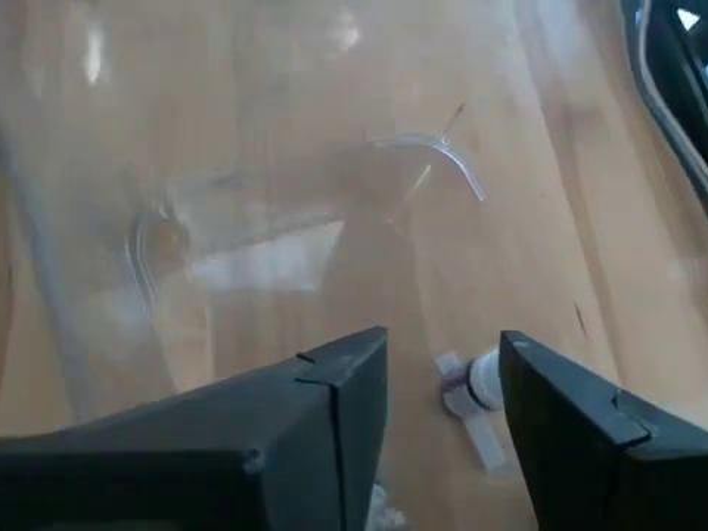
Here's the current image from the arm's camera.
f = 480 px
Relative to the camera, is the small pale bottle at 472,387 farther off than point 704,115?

No.

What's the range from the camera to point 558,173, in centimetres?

Approximately 22.6 cm.

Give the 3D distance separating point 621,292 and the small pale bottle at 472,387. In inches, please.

Approximately 3.8 in.

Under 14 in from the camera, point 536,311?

Yes.

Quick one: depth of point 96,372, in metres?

Approximately 0.149 m.

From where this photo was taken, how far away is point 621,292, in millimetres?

Approximately 209 mm.

